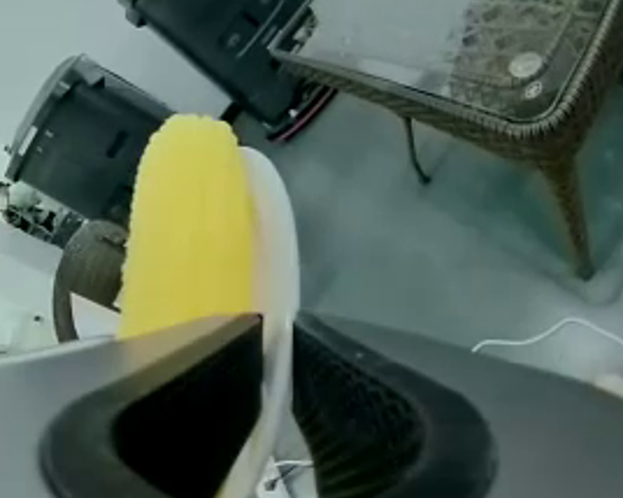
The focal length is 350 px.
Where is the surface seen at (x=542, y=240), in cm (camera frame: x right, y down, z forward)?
(56.5, 0.4, 80.2)

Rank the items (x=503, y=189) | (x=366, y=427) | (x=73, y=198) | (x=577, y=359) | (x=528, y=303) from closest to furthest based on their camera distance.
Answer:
(x=366, y=427), (x=577, y=359), (x=528, y=303), (x=503, y=189), (x=73, y=198)

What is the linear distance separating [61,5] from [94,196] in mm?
1006

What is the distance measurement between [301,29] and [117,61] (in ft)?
4.659

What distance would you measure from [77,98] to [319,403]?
1.485 metres

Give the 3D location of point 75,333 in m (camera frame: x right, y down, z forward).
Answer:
(-0.860, 0.357, 1.188)

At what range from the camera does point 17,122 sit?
4.887 ft

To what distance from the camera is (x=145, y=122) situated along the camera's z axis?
1305mm

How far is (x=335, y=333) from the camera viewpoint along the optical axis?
100mm

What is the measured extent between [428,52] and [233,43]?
116.7cm

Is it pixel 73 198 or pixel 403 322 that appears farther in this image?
pixel 73 198

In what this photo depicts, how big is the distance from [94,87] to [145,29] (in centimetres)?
57.3

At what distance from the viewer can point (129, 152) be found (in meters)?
1.294

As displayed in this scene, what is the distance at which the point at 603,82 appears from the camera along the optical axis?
0.256 meters

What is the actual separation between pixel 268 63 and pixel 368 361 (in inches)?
60.42

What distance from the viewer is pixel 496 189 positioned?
91.5cm

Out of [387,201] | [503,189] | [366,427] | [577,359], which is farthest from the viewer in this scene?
[387,201]

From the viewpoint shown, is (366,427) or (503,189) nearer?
(366,427)

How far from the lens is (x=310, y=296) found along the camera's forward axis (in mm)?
1260

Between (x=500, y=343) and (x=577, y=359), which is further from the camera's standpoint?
(x=500, y=343)

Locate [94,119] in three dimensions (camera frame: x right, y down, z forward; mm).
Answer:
(-864, -473, 1177)

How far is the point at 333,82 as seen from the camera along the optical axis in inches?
21.13

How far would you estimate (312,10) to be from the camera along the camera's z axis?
2.073 feet
